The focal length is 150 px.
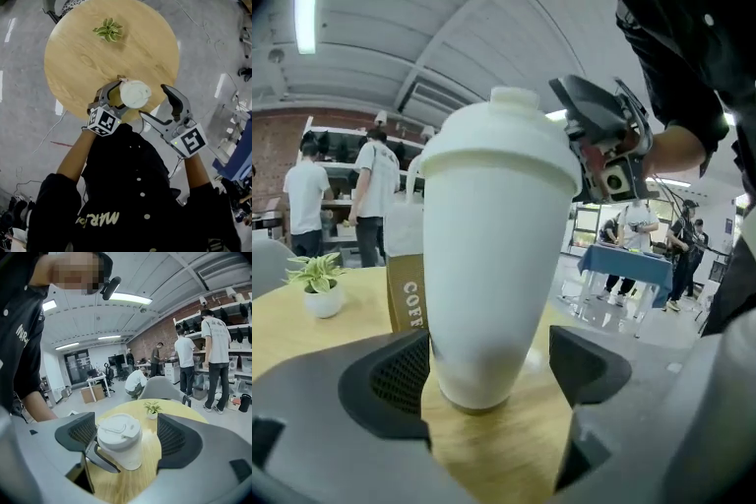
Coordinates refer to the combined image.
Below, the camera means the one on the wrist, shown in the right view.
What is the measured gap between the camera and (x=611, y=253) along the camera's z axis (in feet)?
4.386

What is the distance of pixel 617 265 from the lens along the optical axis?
1.310 m

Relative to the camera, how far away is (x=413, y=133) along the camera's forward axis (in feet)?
6.115

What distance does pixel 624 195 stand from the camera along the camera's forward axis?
5.28 inches
